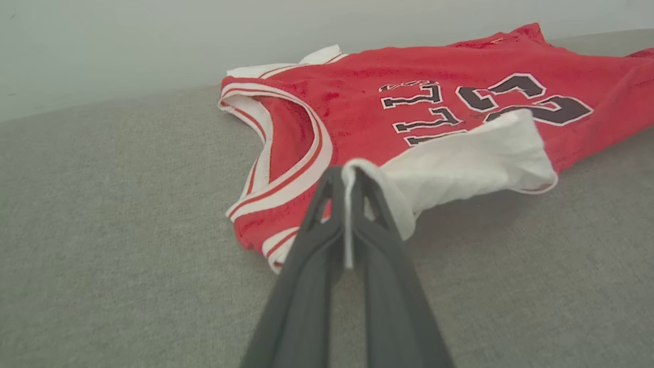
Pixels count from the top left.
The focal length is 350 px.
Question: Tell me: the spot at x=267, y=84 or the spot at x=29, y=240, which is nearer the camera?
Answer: spot at x=29, y=240

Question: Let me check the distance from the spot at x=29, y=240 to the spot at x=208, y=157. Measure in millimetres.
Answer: 130

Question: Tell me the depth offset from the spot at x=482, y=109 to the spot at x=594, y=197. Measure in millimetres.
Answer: -69

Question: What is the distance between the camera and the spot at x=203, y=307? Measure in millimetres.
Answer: 217

